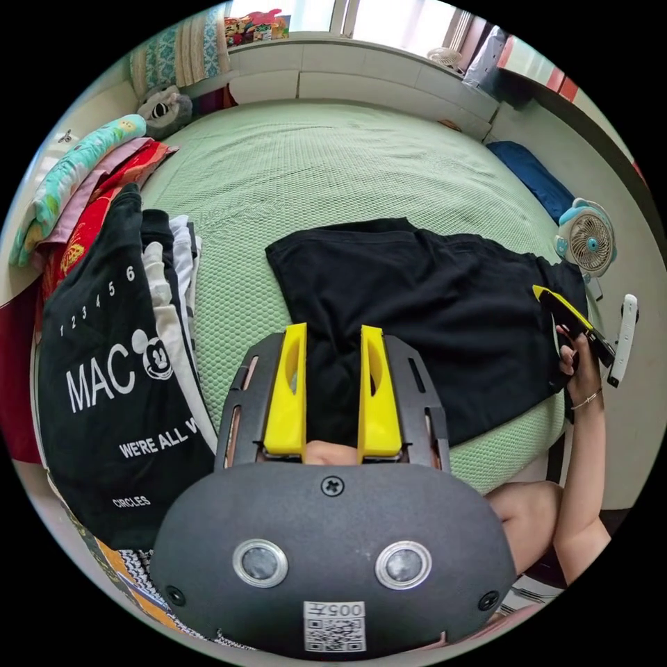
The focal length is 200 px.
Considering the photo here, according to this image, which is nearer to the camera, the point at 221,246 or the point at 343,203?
the point at 221,246

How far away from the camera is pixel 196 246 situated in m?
0.24

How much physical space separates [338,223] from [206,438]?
0.35 m

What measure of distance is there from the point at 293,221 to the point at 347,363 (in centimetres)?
24.4

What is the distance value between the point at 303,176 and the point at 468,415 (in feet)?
1.76

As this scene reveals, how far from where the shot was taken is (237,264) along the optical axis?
25.5 centimetres

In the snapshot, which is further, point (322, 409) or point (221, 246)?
point (221, 246)

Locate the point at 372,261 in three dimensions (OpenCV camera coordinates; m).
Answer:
(0.053, -0.112, 0.272)

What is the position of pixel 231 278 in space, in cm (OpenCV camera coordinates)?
(-14.9, -8.4, 24.7)

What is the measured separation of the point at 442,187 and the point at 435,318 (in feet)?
1.33

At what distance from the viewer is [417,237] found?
0.30 m

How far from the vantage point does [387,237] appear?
0.949ft

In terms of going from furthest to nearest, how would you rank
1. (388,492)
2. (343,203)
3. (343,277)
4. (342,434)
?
(343,203), (343,277), (342,434), (388,492)

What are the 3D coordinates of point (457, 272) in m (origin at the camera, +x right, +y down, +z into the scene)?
(0.213, -0.115, 0.292)

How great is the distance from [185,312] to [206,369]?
7.8 cm

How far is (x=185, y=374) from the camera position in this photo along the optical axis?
15.5cm

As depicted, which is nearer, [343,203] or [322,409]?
[322,409]

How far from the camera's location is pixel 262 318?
24.1cm

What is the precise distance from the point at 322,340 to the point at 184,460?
8.05 inches

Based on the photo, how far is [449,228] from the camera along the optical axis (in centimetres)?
33.3

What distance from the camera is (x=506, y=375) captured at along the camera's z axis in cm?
25.9

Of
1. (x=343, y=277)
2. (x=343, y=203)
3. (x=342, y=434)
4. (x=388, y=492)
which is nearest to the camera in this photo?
(x=388, y=492)

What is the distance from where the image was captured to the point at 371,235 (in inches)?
11.37
